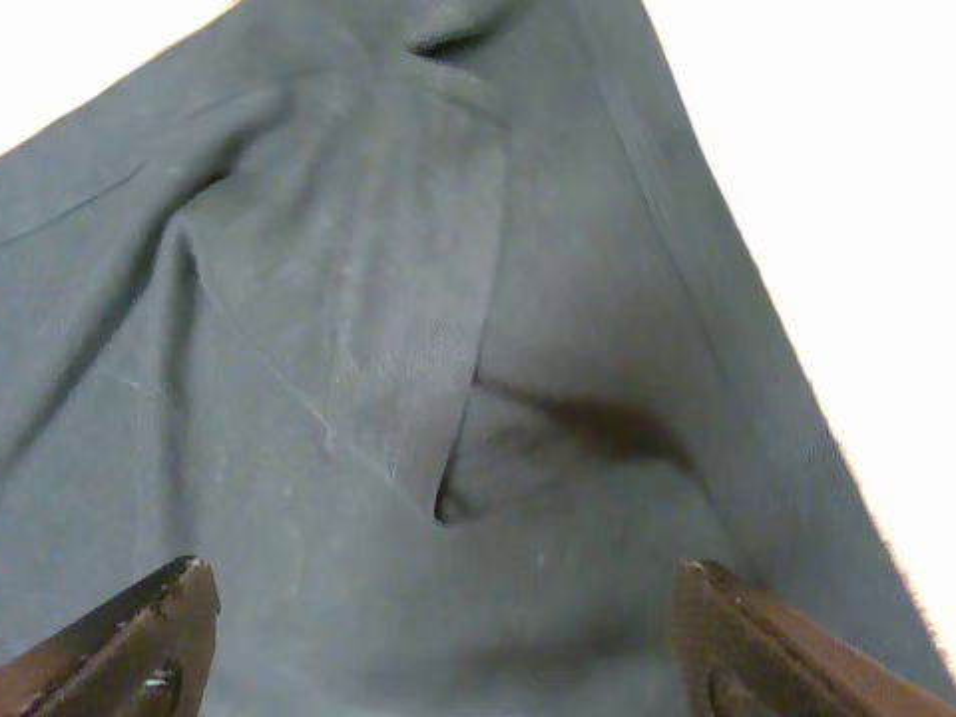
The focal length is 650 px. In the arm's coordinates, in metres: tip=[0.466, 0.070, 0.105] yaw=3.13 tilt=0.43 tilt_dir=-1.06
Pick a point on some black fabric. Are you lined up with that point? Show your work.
Black fabric: pixel (325, 329)
Going straight down, the gripper lands at: (522, 448)
Offset right in the picture ≈ -0.067 m
Offset up in the picture ≈ 0.036 m
Picture right, in the arm's axes = (cos(yaw), sin(yaw)) = (cos(3.13), sin(3.13)) = (-1.000, 0.012)
Picture up, in the arm's axes = (-sin(yaw), cos(yaw)) = (-0.012, -1.000)
Move = offset right × picture right + offset up × picture up = -0.067 × (-1.000, 0.012) + 0.036 × (-0.012, -1.000) = (0.067, -0.037) m
Goal = tip + move = (0.466, 0.070) + (0.067, -0.037) = (0.533, 0.033) m
Length of the move = √(0.067² + (-0.037)²) = 0.077 m
Lined up (within 0.02 m)? 0.077 ≥ 0.02, so no
